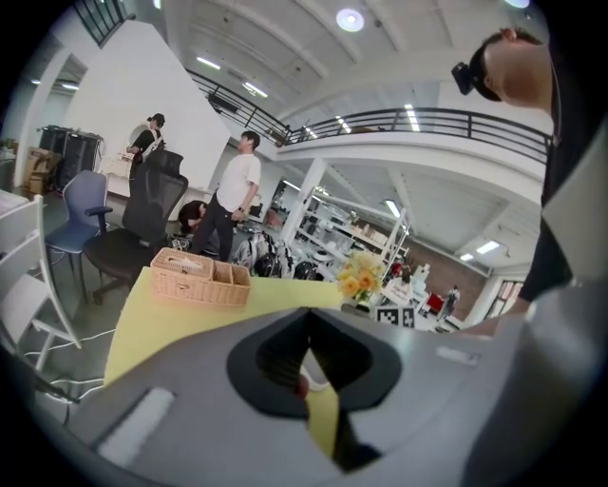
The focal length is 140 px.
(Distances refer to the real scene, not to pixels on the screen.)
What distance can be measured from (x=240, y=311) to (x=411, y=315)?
0.51m

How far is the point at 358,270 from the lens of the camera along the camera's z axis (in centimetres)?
39.8

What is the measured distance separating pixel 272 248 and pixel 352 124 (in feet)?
11.73

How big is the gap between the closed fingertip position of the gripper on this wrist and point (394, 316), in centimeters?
28.0

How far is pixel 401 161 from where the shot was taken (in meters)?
1.71

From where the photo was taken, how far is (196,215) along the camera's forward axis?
6.466 feet

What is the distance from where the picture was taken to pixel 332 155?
2710 mm

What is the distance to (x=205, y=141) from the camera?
213.7 centimetres

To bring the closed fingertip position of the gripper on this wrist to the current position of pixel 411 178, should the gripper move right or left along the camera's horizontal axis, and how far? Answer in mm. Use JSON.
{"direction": "right", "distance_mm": 2256}

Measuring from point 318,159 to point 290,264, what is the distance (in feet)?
7.99

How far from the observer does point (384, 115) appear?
91.41 inches

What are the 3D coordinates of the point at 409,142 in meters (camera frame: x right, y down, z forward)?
(1.486, -1.386, 1.549)

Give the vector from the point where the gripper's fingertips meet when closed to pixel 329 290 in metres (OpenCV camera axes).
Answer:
(0.142, 0.280, 0.779)

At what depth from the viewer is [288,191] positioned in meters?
6.66

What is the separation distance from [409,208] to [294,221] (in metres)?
3.32

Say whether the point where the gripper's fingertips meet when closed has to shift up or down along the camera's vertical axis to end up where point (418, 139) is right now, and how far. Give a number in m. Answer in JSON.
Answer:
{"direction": "up", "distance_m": 1.456}

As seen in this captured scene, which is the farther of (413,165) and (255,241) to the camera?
(255,241)

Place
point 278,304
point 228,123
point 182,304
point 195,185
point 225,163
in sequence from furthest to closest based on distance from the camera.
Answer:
point 225,163 > point 228,123 > point 195,185 > point 278,304 > point 182,304

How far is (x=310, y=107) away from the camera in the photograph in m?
4.43

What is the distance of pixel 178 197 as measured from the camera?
2.935 ft

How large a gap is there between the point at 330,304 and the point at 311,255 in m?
2.15

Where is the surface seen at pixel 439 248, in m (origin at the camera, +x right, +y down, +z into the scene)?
(5.654, 0.412, 4.780)

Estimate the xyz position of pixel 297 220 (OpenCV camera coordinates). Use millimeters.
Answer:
(-182, -429, 3220)

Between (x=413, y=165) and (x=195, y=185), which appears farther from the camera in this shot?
(x=195, y=185)

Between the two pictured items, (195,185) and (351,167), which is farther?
(351,167)

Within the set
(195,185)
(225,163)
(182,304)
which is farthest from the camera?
(225,163)

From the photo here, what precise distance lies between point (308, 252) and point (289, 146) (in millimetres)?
3353
